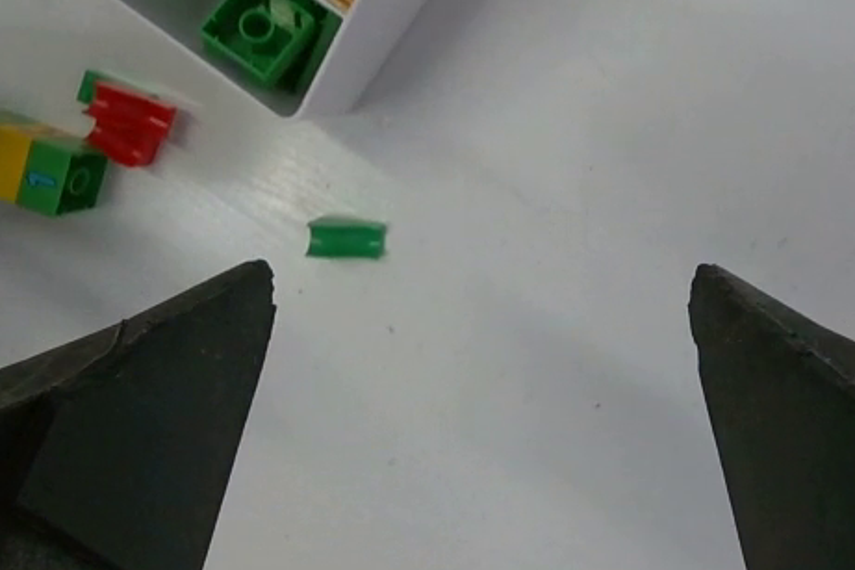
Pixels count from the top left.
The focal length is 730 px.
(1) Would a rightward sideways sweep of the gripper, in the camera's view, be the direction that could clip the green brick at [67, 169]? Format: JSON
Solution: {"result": "no"}
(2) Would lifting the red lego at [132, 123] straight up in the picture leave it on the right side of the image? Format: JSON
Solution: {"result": "no"}
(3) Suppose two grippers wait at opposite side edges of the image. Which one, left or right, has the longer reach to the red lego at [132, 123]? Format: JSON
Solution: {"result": "right"}
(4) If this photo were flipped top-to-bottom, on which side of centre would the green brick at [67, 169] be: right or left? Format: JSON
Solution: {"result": "left"}
